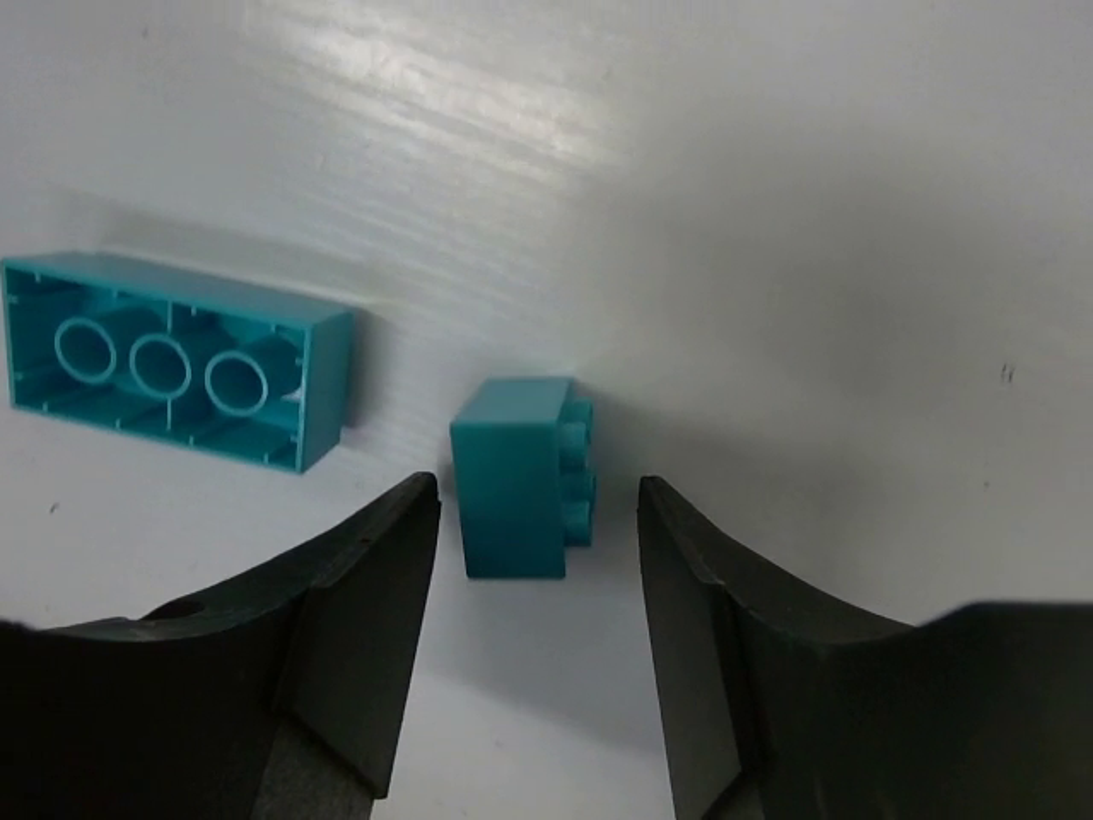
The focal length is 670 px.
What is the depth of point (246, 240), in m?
0.14
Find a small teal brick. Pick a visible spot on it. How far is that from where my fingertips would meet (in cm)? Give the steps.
Where the fingertips would meet: at (535, 491), depth ≈ 14.9 cm
Small teal brick: at (521, 436), depth ≈ 11.7 cm
Ahead = object depth - fingertip depth = 11.7 - 14.9 = -3.2 cm
Right of the fingertips ≈ -0.1 cm
Down from the fingertips ≈ -1.4 cm
Distance = sqrt(ahead^2 + right^2 + down^2) = sqrt((-3.2)^2 + (-0.1)^2 + (-1.4)^2) = 3.5 cm
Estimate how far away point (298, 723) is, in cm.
7.3
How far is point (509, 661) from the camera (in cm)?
16.9
